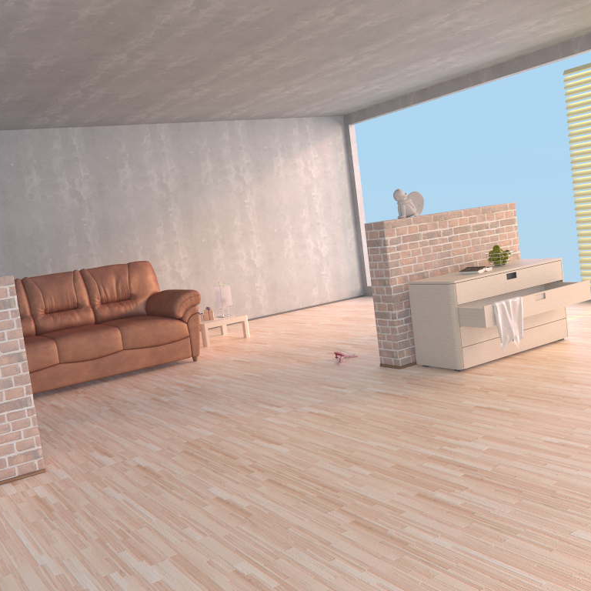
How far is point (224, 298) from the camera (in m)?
7.250
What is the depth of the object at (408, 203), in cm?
501.0
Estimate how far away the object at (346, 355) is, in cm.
550.9
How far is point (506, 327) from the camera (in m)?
4.410
